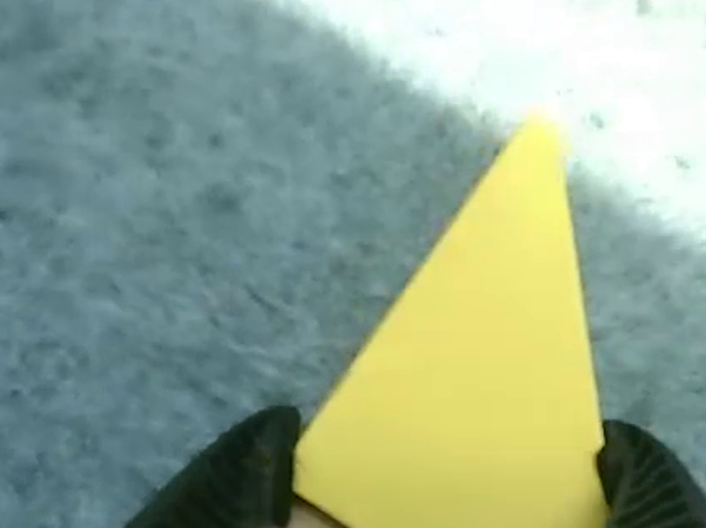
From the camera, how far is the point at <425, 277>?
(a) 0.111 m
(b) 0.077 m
(a) 0.111 m

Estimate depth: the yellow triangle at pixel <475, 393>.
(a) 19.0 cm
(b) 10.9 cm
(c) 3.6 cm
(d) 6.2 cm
(b) 10.9 cm

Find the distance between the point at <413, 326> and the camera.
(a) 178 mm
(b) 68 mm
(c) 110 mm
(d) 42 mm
(c) 110 mm

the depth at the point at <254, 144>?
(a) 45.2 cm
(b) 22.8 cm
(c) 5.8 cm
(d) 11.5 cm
(d) 11.5 cm

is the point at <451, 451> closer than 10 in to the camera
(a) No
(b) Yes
(b) Yes

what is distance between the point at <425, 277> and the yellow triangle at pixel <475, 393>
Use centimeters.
1.9 cm.

